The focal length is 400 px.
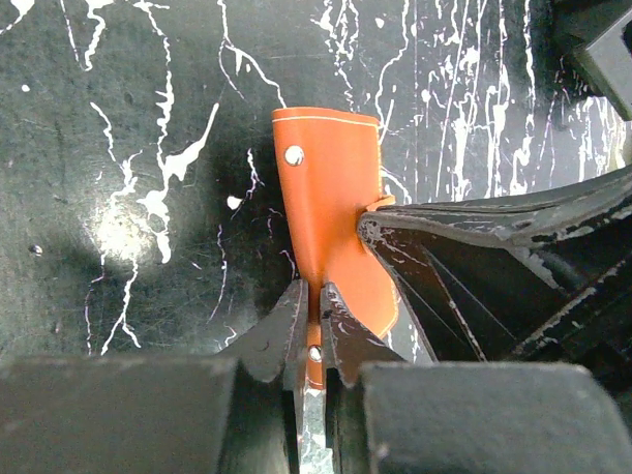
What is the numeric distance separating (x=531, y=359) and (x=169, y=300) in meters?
0.121

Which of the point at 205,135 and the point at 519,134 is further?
the point at 519,134

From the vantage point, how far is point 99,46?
13.4cm

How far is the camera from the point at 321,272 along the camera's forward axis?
0.146m

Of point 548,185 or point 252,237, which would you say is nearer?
point 252,237

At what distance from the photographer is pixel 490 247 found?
0.111 m

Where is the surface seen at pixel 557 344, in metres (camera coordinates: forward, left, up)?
(0.095, -0.058, -0.026)

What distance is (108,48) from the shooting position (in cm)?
13.6

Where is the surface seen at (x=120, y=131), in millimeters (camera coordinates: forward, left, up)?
(139, 68, 36)

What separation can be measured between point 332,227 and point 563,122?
293mm

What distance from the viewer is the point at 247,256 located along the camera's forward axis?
170mm

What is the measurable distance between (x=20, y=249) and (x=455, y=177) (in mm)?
225

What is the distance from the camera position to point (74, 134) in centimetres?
13.1

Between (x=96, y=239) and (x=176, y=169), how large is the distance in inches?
1.47

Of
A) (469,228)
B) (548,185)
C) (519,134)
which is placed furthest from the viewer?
(548,185)

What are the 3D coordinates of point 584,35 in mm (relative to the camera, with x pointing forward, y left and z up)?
(291, -196, 147)

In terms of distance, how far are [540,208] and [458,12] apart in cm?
19.3

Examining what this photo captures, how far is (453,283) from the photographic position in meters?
0.128

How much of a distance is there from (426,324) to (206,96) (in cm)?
12.0

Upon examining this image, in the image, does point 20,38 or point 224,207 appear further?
point 224,207

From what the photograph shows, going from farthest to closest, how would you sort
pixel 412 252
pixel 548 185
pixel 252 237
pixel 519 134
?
1. pixel 548 185
2. pixel 519 134
3. pixel 252 237
4. pixel 412 252

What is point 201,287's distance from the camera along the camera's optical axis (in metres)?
0.158

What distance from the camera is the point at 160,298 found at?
0.149m
